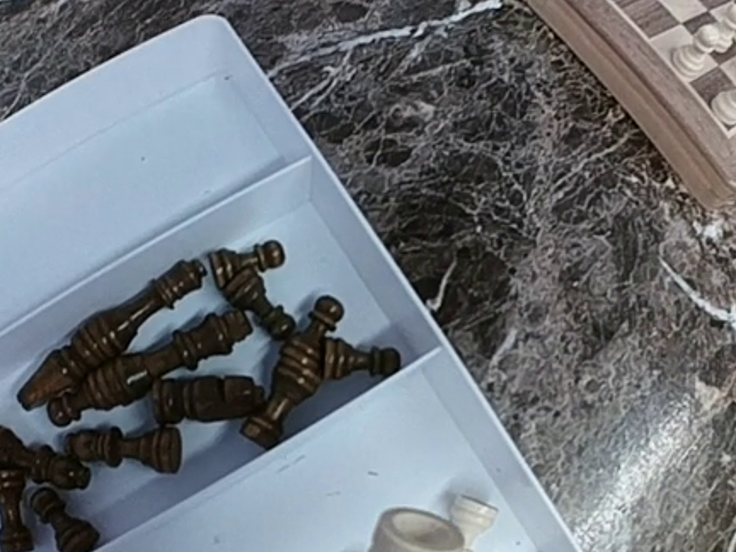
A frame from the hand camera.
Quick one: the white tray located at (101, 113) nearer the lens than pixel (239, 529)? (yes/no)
no

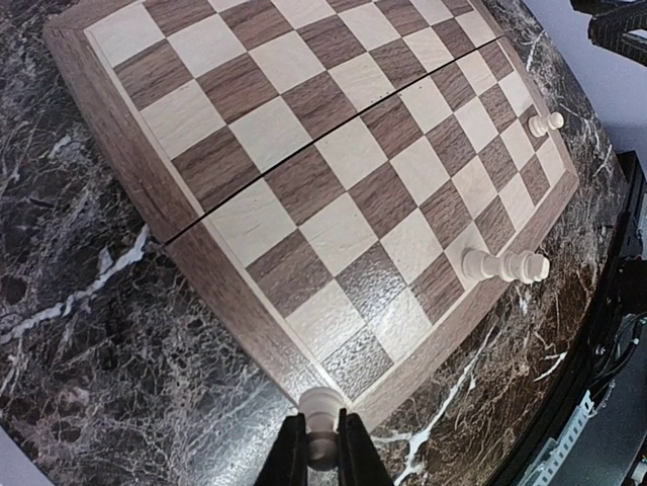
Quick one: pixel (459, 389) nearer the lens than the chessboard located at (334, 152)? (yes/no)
no

